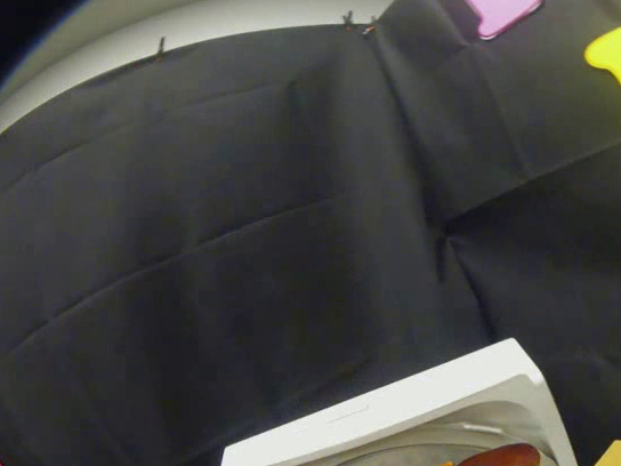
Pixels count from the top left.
camera depth of point (185, 262) ... 0.820 m
point (414, 144) camera range ... 0.696 m
camera range to point (238, 192) ... 0.885 m
closest between point (558, 149) and point (174, 232) ... point (558, 149)
range to point (475, 380) ... 0.160 m
